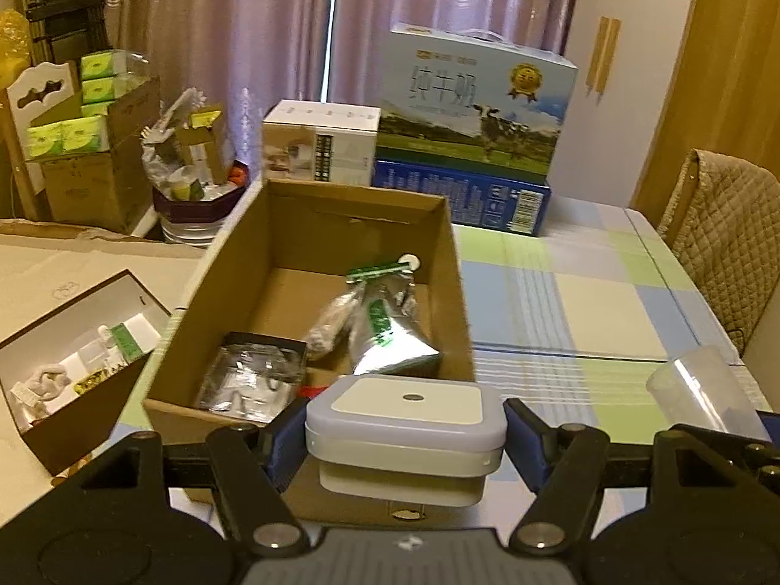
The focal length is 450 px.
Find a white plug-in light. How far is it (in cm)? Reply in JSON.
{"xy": [404, 427], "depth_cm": 11.8}
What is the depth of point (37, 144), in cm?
84.2
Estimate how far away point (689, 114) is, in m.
0.757
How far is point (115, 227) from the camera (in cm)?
108.3
